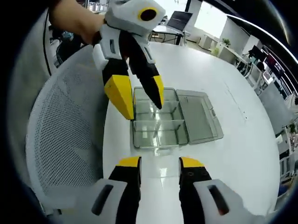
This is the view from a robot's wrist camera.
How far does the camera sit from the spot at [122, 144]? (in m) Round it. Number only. 0.22
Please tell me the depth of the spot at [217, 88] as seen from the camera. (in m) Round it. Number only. 0.41
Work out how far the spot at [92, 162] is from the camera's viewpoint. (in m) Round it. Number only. 0.17
